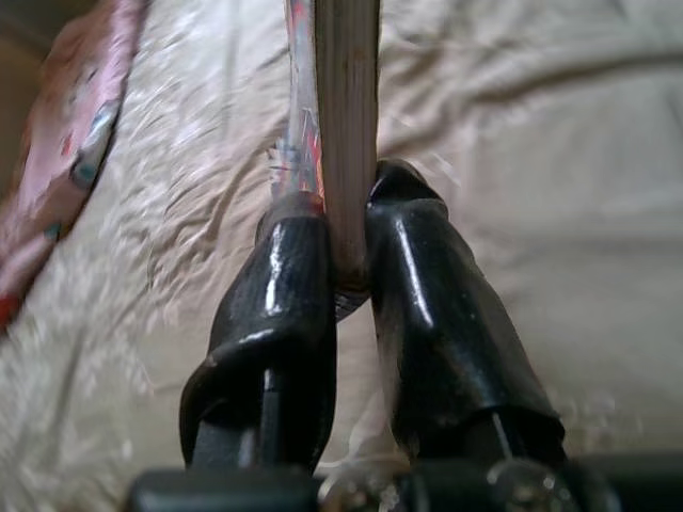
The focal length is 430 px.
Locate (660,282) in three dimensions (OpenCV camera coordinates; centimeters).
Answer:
(16.2, 1.5, 21.0)

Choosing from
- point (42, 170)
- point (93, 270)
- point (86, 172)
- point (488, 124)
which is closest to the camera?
point (488, 124)

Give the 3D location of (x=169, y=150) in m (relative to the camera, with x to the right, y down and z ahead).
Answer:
(-0.264, -0.159, 0.670)

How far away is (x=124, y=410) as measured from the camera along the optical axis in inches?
18.98

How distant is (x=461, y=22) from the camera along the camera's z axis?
36.8 centimetres

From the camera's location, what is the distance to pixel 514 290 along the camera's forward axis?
0.836 feet

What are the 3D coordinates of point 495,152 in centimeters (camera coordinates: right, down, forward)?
(11.2, -7.1, 30.0)

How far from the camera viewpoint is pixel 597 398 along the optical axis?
21.0cm

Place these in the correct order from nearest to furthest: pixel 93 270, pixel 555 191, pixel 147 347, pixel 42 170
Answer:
pixel 555 191
pixel 147 347
pixel 93 270
pixel 42 170

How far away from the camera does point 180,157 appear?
24.93 inches

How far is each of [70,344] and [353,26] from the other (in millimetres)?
708

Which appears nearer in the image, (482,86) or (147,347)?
(482,86)

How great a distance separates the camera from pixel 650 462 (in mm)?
54

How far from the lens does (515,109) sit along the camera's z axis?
0.992 ft

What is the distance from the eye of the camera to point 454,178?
12.37 inches

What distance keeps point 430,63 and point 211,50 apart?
0.476 metres

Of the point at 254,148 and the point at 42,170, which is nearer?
the point at 254,148

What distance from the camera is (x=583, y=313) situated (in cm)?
22.7

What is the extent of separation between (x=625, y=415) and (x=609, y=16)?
0.842 feet

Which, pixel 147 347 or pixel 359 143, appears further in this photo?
pixel 147 347

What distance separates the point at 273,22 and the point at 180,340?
0.451m

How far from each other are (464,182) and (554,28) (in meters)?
0.132

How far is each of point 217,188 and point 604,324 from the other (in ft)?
1.448
